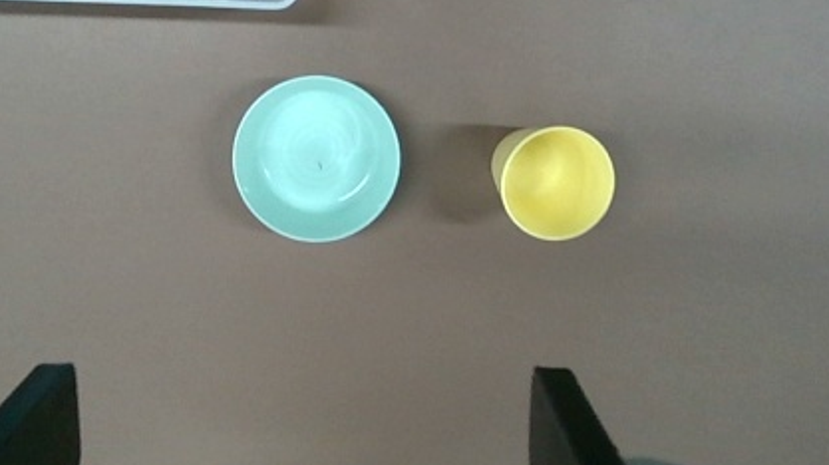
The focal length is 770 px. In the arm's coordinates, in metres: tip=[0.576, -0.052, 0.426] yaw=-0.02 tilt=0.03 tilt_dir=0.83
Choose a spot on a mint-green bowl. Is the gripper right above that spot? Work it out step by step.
Mint-green bowl: at (317, 144)
Going straight down, the gripper lands at: (329, 167)
Offset right in the picture: about -0.009 m
Offset up in the picture: about 0.018 m
Picture right, in the arm's axes = (cos(yaw), sin(yaw)) = (cos(-0.02), sin(-0.02)) = (1.000, -0.020)
Picture up, in the arm's axes = (-sin(yaw), cos(yaw)) = (0.020, 1.000)
Move = offset right * picture right + offset up * picture up = -0.009 * (1.000, -0.020) + 0.018 * (0.020, 1.000) = (-0.009, 0.018) m
Target = tip + move = (0.576, -0.052) + (-0.009, 0.018) = (0.567, -0.034) m
Length of the move = sqrt((-0.009)^2 + 0.018^2) = 0.02012 m
Lined up (within 0.02 m)? 0.02012 >= 0.02, so no
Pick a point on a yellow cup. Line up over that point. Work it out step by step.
Yellow cup: at (551, 171)
Going straight down, the gripper lands at: (329, 167)
Offset right in the picture: about 0.168 m
Offset up in the picture: about -0.007 m
Picture right, in the arm's axes = (cos(yaw), sin(yaw)) = (cos(-0.02), sin(-0.02)) = (1.000, -0.020)
Picture up, in the arm's axes = (-sin(yaw), cos(yaw)) = (0.020, 1.000)
Move = offset right * picture right + offset up * picture up = 0.168 * (1.000, -0.020) + (-0.007) * (0.020, 1.000) = (0.168, -0.010) m
Target = tip + move = (0.576, -0.052) + (0.168, -0.010) = (0.744, -0.062) m
Length of the move = sqrt(0.168^2 + (-0.010)^2) = 0.168 m
Lined up before the move (within 0.02 m)? 0.168 >= 0.02, so no
